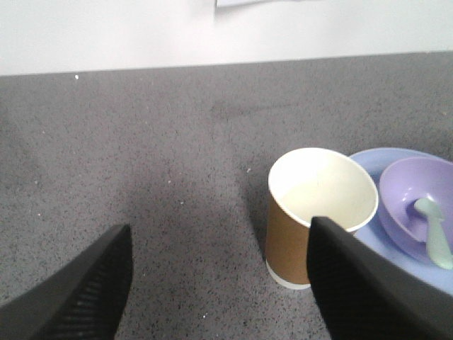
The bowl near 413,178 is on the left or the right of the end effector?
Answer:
right
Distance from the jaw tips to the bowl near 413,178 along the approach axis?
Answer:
273 mm
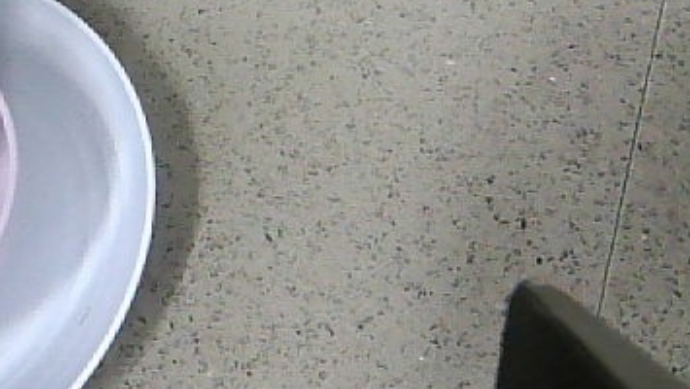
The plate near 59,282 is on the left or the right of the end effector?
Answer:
left
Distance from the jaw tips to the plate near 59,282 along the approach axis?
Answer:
209 mm
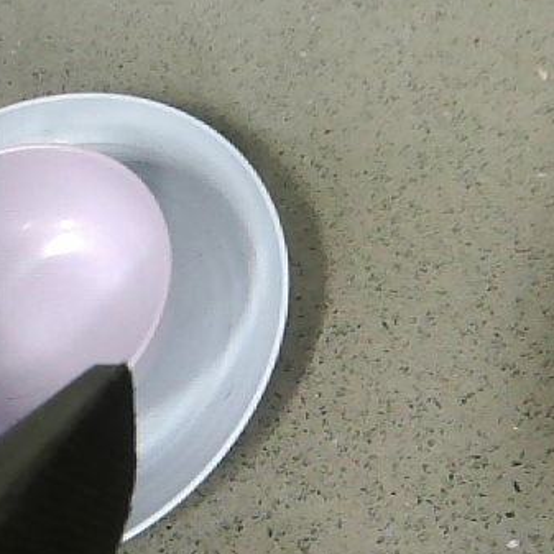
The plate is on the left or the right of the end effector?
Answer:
left
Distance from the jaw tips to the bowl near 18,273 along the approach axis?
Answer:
256 mm
